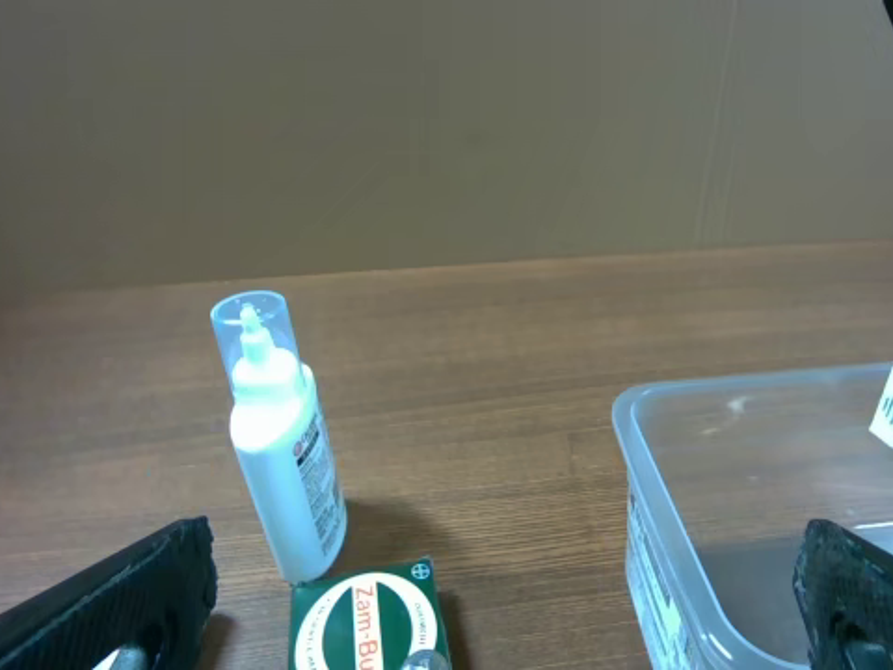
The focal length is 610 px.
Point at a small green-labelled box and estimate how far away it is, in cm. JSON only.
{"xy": [365, 622], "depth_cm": 24.1}
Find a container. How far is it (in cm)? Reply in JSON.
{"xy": [754, 455], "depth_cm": 29.8}
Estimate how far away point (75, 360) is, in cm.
48.2
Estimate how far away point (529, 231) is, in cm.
60.9
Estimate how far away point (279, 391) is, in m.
0.250
